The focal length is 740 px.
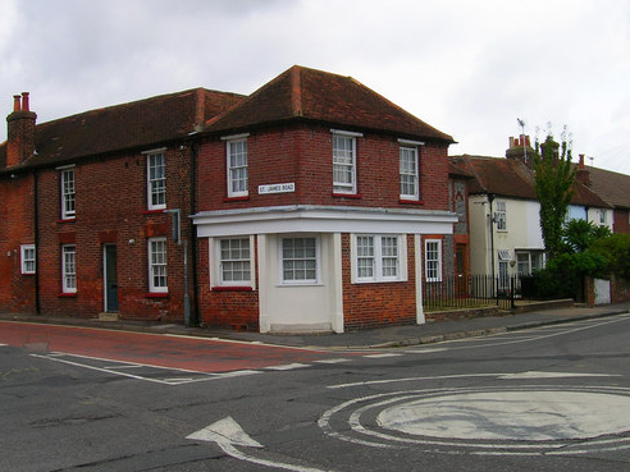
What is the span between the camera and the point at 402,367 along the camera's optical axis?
45.0ft

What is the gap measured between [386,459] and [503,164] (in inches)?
1472

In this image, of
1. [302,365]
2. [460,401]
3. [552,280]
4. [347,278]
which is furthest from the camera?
[552,280]

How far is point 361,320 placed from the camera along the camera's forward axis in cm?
2187

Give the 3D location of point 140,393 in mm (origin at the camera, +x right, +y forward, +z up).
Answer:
(-2629, 11233, -2368)

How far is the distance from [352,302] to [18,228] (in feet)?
51.9

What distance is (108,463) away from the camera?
6996mm

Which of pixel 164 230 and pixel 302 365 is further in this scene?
pixel 164 230

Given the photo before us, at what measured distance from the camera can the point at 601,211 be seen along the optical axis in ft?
159

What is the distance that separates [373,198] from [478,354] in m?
7.84

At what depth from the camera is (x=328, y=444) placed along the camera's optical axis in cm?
752

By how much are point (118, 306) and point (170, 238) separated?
390 cm

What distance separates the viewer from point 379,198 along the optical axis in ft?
74.7

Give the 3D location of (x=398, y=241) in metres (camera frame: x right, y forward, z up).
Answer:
(2.63, 23.25, -0.16)

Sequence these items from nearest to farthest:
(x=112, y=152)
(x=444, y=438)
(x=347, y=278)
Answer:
(x=444, y=438) < (x=347, y=278) < (x=112, y=152)

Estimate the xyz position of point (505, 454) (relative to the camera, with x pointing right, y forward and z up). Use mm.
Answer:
(1758, 6885, -2024)

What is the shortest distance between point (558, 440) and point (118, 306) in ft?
68.8

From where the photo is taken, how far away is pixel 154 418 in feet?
30.1

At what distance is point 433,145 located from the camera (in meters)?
24.8

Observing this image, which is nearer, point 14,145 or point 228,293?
point 228,293

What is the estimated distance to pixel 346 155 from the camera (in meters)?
22.2

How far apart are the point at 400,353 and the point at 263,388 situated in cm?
606

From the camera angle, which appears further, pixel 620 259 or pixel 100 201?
pixel 620 259
